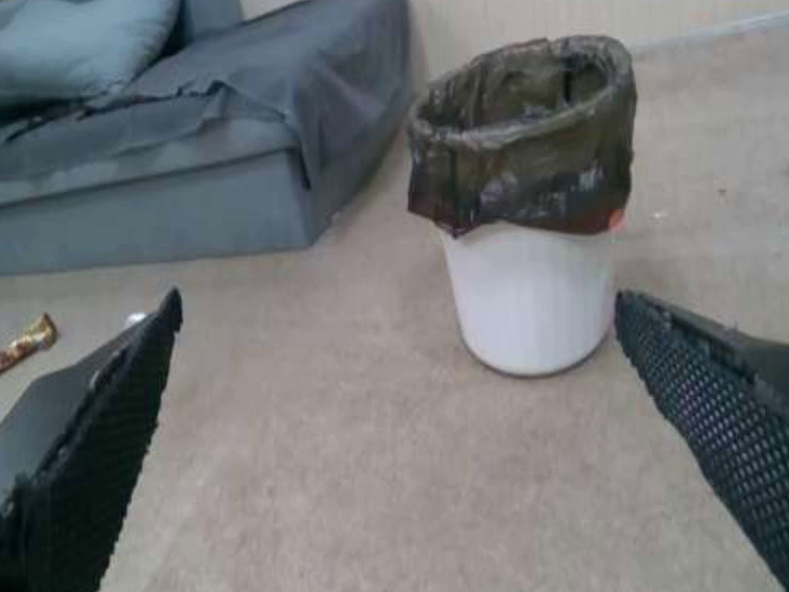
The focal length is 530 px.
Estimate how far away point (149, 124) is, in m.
1.178
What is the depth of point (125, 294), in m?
1.297
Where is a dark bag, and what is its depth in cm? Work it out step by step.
Pixel: (518, 134)
Endpoints: (410, 138), (632, 134)
Span in pixels = √((632 − 410)² + (138 − 134)²) = 222 px
Real span ≈ 23.8 cm
Depth = focal length × real span / span in pixels = 530 × 23.8 / 222 = 56.8 cm
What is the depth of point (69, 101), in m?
1.539
